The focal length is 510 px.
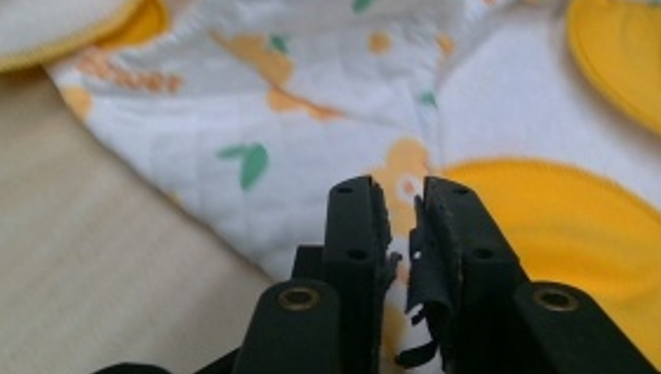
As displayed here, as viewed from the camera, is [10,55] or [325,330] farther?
[10,55]

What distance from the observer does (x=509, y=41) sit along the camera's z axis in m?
0.18

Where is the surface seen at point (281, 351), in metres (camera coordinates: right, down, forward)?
(-0.006, 0.019, 0.060)

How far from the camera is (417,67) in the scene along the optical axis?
163 mm

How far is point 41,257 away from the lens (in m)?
0.13

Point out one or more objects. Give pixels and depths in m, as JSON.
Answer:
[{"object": "garment", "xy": [513, 90], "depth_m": 0.165}]

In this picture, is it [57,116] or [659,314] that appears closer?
[659,314]

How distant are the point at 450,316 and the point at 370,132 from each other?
0.249ft

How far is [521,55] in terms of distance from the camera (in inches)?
6.79

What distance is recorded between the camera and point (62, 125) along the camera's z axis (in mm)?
151

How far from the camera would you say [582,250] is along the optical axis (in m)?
0.13

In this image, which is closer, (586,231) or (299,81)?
(586,231)

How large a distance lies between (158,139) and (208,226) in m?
0.03

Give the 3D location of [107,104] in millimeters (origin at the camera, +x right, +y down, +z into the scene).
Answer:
(-61, -23, 143)

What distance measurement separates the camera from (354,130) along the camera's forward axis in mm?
143

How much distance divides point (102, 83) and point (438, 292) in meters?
0.11

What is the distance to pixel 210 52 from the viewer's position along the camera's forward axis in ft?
0.49

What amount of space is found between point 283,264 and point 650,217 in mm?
99
